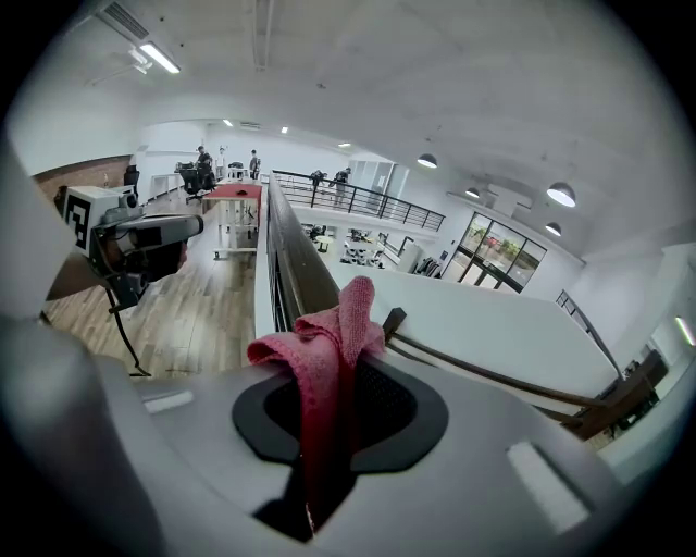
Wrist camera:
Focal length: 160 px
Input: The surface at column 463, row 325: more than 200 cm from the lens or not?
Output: no
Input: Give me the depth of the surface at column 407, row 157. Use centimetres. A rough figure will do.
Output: About 414 cm.
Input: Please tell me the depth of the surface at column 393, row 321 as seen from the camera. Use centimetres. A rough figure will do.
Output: It's about 175 cm away.
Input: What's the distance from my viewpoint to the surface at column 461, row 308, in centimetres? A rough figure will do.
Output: The surface at column 461, row 308 sits about 117 cm away.
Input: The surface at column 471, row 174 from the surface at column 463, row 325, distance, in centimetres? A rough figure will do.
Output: It's about 565 cm.
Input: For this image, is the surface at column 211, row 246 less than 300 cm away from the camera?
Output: yes
